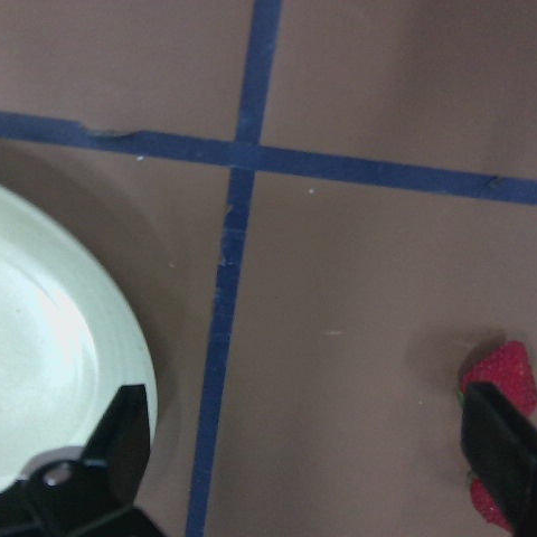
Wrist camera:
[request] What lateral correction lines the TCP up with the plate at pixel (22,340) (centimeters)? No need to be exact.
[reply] Something like 12 cm left.
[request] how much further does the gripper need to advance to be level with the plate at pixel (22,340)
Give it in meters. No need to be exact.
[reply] 0.06 m forward.
